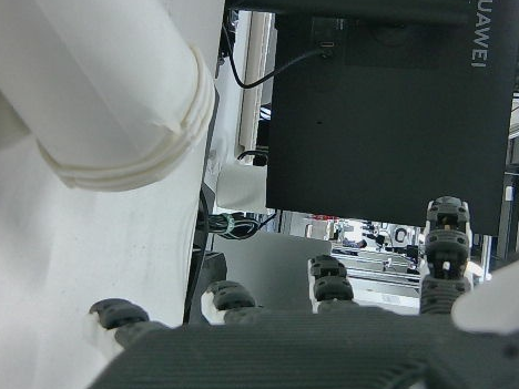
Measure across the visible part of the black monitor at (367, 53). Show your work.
Physical span ≈ 30.9 cm
Endpoints: (278, 44), (514, 70)
Span in pixels = √((514 − 278)² + (70 − 44)²) = 237 px
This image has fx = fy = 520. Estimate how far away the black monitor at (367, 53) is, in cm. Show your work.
Depth = focal length × physical span ÷ span in pixels = 520 × 30.9 ÷ 237 = 67.8 cm
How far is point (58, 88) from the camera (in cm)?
18.2
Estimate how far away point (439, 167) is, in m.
0.669
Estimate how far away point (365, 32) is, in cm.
67.9
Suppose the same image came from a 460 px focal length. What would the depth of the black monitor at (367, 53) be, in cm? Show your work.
Depth = focal length × physical span ÷ span in pixels = 460 × 30.9 ÷ 237 = 60.0 cm
